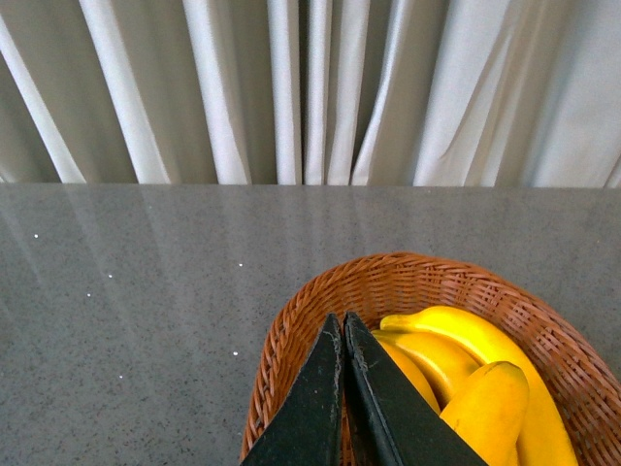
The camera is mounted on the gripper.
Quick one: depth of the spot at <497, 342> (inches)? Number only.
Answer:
12
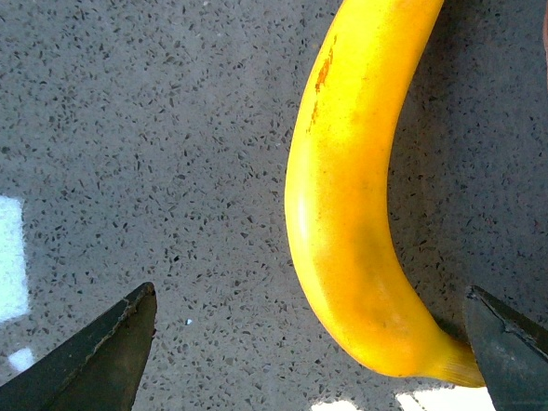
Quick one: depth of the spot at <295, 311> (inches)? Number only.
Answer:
6
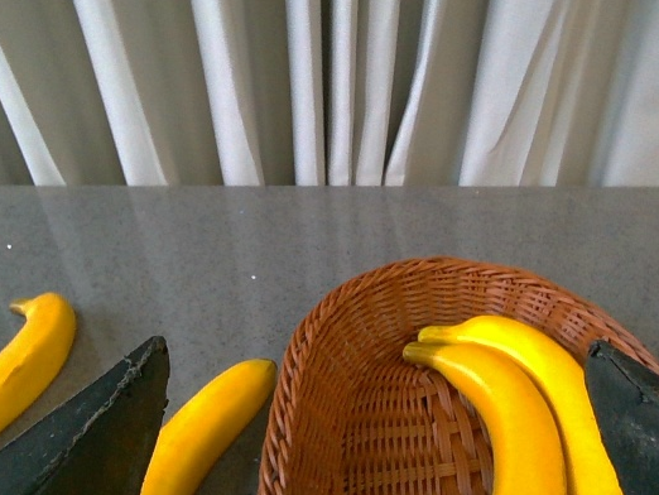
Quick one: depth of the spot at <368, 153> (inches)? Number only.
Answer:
25
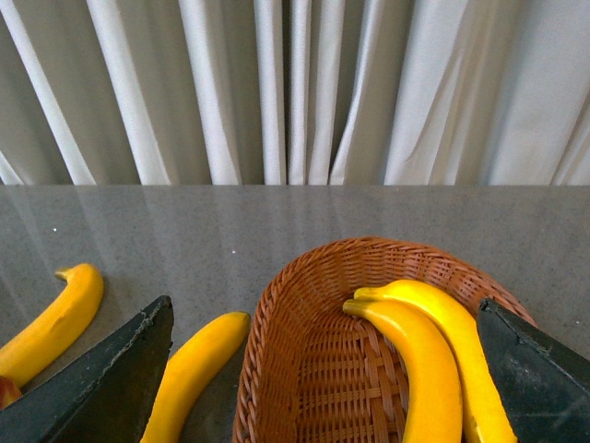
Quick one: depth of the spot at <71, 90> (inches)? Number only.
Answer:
24
